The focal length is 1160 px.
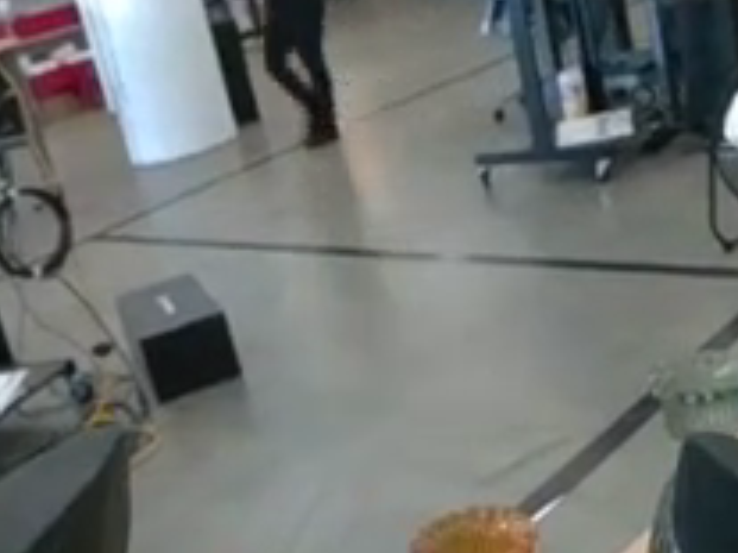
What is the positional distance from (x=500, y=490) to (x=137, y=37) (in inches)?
122.71

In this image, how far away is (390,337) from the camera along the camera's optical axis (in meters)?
3.15

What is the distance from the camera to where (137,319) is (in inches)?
128.46

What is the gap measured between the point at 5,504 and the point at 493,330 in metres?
2.97

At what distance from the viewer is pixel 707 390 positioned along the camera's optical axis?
41.6 centimetres

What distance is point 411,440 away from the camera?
261.3 cm

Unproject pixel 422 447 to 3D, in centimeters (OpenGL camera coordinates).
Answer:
(11.5, -37.9, -256.9)

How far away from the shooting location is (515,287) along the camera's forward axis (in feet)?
10.65

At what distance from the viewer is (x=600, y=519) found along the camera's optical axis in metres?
2.15

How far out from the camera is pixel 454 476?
7.955 ft

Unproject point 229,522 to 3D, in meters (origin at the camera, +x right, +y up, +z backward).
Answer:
(-0.303, -0.531, -2.479)

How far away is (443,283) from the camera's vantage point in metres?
3.41

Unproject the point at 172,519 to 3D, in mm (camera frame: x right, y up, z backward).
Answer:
(-440, -541, -2556)

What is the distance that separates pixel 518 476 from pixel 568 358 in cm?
49.4

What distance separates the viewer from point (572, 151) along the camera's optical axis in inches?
162.40
